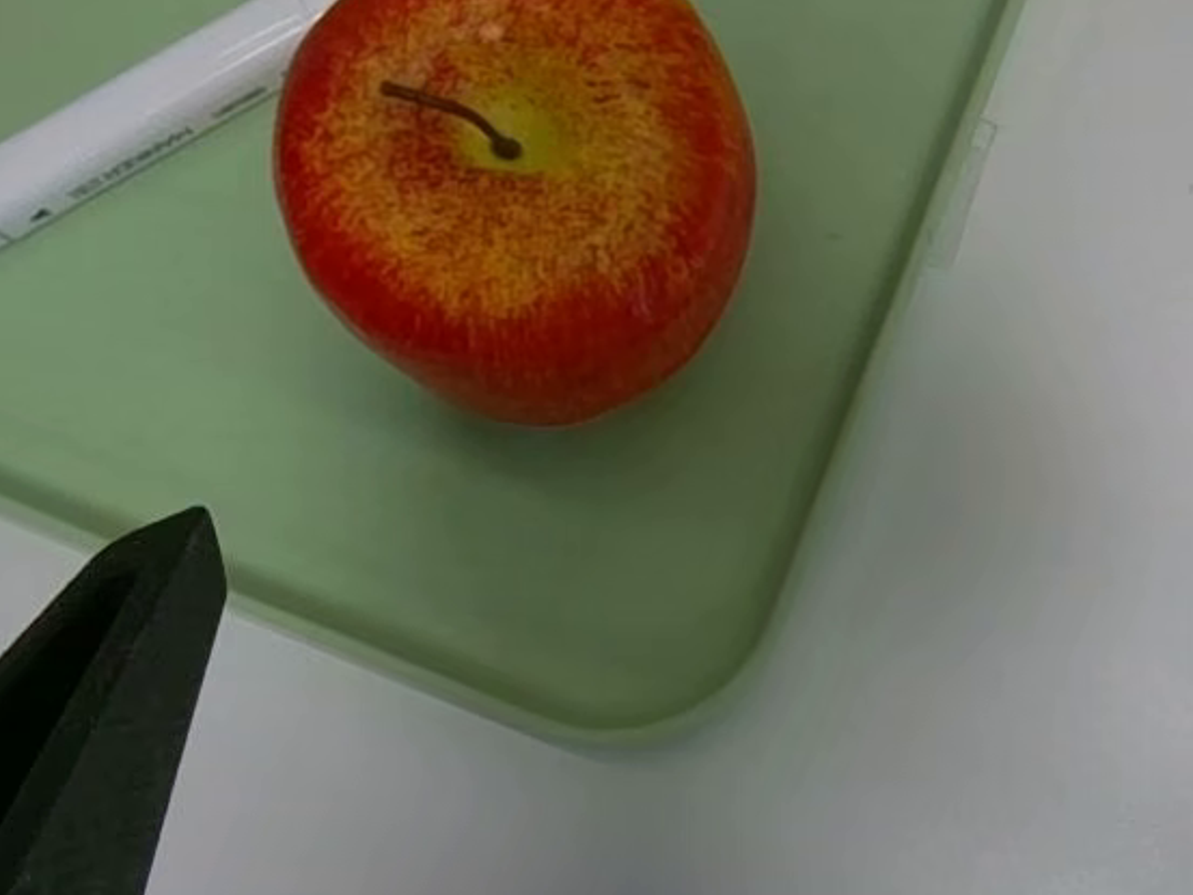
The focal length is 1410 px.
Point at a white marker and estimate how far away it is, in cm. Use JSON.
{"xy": [218, 70], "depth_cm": 28.0}
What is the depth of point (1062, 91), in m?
0.27
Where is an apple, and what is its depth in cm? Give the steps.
Pixel: (516, 130)
Endpoints: (326, 300), (718, 51)
Span in the image = √((718 − 326)² + (300 − 51)²) = 464 px
Physical span ≈ 7.1 cm
Distance = focal length × physical span ÷ span in the image = 1410 × 7.1 ÷ 464 = 21.6 cm
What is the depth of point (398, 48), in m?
0.21
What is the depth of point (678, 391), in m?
0.27
